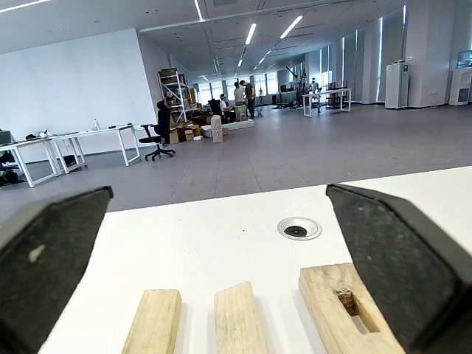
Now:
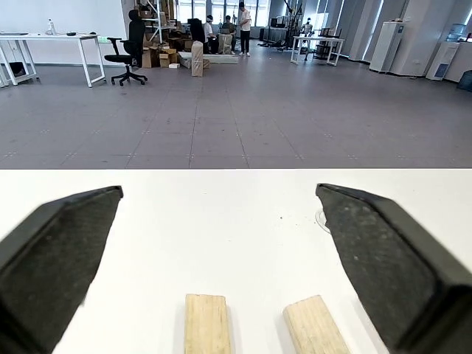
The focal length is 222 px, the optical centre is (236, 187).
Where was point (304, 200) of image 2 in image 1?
[271, 215]
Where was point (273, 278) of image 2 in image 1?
[219, 277]
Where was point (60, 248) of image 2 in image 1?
on the gripper
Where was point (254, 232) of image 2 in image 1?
[214, 244]
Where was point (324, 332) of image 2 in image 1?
[240, 311]
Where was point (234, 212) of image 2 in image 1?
[203, 231]
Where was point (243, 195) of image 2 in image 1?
[216, 217]
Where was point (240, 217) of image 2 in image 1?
[206, 234]
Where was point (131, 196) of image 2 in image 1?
[121, 229]
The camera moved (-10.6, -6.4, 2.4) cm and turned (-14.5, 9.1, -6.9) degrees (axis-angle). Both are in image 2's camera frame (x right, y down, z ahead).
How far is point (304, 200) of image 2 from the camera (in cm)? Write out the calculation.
Same point in image 1: (271, 215)
Lens distortion: small
Corrected for the turn = (271, 215) rotated by (14.5, -9.1, 6.9) degrees = (235, 160)
Parallax in x = 235 - 304 = -69 px
Pixels from centre = 235 - 236 = -1 px
Depth = (focal length * move right - pixels from centre * move ahead) / parallax = (222 * (-10.6) - (-1) * 2.4) / (-69) = (-2353.2 - (-2.4)) / (-69) = -2350.8 / (-69) = 34.1 cm
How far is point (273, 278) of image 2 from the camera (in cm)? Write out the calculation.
Same point in image 1: (219, 277)
Lens distortion: small
Corrected for the turn = (219, 277) rotated by (14.5, -9.1, 6.9) degrees = (178, 213)
Parallax in x = 178 - 273 = -95 px
Pixels from centre = 178 - 236 = -58 px
Depth = (focal length * move right - pixels from centre * move ahead) / parallax = (222 * (-10.6) - (-58) * 2.4) / (-95) = (-2353.2 - (-139.2)) / (-95) = -2214 / (-95) = 23.3 cm
